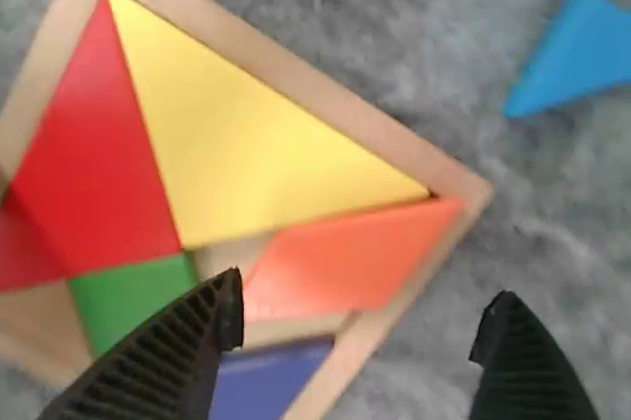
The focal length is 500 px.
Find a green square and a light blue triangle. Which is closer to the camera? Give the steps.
Green square: at (129, 292), depth ≈ 15.7 cm
Light blue triangle: at (575, 51), depth ≈ 13.1 cm
Depths: 13.1 < 15.7
Closer to the camera: light blue triangle
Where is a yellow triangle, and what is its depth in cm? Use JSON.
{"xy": [252, 141], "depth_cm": 14.2}
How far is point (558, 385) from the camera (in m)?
0.09
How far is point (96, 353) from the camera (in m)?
0.16
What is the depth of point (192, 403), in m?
0.09
